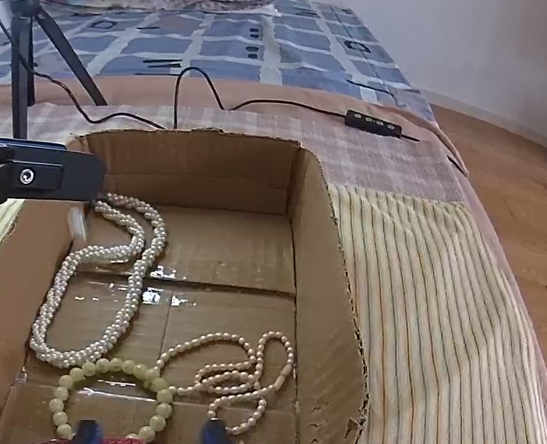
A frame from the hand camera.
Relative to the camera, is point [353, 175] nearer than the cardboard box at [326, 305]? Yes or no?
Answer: no
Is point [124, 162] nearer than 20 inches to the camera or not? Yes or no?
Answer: yes
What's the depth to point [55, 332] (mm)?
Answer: ~218 millimeters
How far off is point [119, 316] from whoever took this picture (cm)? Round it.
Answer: ~23 centimeters
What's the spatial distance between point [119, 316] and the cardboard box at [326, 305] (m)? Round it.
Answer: ~0.12 meters
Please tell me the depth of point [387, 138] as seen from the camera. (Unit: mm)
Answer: ~482 millimeters
